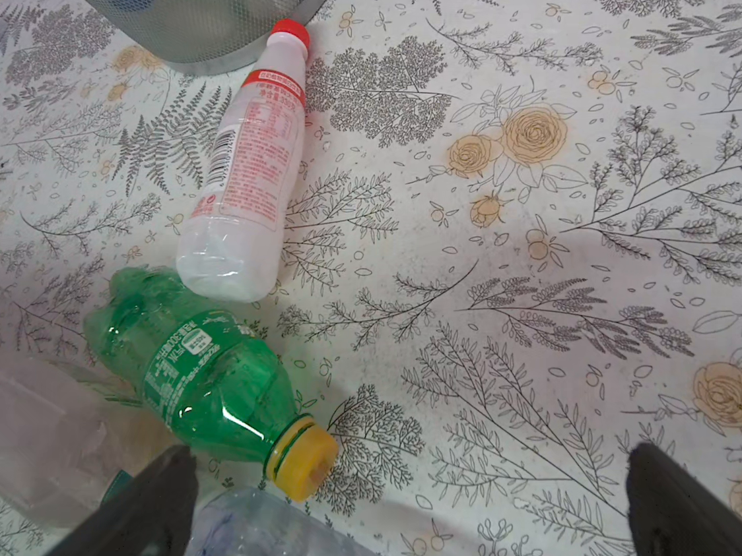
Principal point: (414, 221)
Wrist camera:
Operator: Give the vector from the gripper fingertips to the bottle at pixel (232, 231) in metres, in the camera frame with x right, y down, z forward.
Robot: [-0.097, -0.044, 0.149]
